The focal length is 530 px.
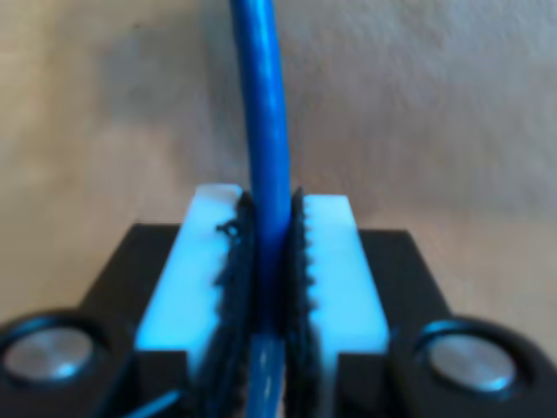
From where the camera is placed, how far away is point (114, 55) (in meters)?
0.138

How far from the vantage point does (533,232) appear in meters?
0.148

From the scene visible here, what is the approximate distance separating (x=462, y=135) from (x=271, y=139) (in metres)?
0.067

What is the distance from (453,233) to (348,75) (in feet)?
0.175

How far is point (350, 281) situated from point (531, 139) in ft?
0.281

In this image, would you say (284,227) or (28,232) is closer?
(284,227)

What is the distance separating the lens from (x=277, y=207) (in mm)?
98

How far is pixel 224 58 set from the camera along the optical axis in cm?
13.6

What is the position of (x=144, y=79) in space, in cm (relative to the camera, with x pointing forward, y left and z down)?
(14.0, 3.7, -3.3)

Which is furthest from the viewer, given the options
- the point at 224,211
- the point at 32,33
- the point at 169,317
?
the point at 32,33

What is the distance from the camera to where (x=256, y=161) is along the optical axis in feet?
0.316

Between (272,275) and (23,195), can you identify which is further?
(23,195)

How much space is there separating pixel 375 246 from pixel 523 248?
0.080 meters

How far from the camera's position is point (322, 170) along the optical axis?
0.477 ft

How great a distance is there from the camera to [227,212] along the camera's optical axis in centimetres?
9.8

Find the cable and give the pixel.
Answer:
[265, 104]

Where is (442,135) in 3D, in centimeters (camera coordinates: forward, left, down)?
(14.0, -4.1, -1.9)

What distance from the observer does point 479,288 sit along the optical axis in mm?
155
